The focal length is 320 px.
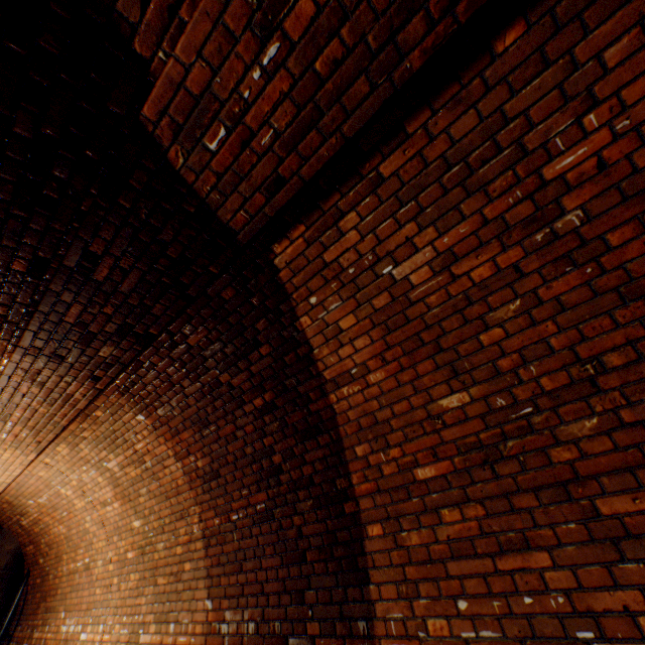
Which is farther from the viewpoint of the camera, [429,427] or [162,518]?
[162,518]

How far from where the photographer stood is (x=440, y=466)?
2211mm

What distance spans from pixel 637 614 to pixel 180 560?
435 centimetres

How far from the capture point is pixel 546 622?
5.50 feet

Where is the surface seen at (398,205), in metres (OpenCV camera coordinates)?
(0.46, -0.71, 1.95)

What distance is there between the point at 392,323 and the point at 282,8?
173 centimetres

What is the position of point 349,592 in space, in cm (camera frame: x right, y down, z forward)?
(20, 204, 245)

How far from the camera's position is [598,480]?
1.71m

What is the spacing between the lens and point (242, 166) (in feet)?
5.77

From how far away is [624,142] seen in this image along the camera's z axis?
153cm

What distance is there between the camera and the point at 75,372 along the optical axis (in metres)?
3.17

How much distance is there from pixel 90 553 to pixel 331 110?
7759 millimetres

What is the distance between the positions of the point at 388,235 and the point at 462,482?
1.68 metres

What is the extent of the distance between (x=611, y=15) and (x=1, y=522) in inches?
491

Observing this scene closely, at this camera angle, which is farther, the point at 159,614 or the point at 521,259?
the point at 159,614

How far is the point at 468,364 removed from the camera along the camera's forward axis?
6.89 ft

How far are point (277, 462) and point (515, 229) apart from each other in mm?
2720

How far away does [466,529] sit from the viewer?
205 cm

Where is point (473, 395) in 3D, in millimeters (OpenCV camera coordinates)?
(983, 477, 2104)

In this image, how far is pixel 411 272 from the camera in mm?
2107

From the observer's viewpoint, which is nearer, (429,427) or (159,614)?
(429,427)

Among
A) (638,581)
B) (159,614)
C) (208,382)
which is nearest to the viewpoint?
(638,581)

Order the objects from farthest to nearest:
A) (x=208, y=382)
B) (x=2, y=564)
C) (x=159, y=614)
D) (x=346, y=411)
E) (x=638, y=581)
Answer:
(x=2, y=564) → (x=159, y=614) → (x=208, y=382) → (x=346, y=411) → (x=638, y=581)
